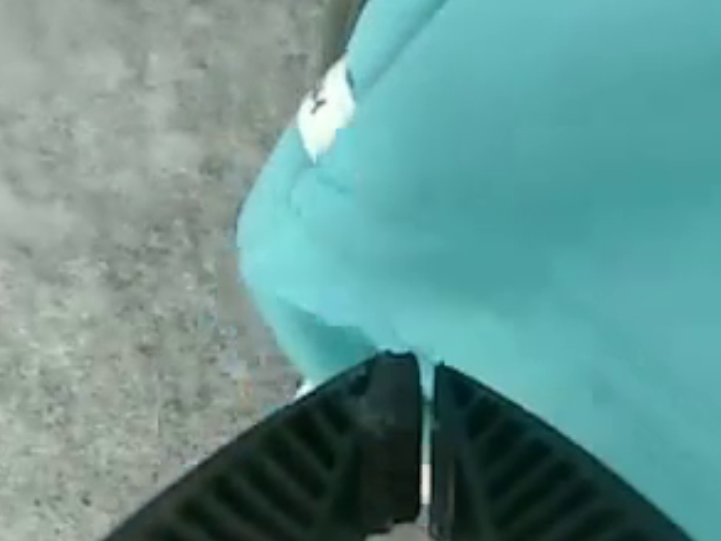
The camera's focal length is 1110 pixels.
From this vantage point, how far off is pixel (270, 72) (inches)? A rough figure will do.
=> around 8 inches
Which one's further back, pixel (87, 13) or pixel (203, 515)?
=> pixel (87, 13)
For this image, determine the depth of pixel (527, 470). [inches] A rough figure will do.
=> around 4 inches
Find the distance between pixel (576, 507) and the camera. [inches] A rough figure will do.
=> around 4 inches
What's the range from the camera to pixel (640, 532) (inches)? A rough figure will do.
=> around 4 inches
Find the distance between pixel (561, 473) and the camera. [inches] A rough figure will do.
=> around 4 inches
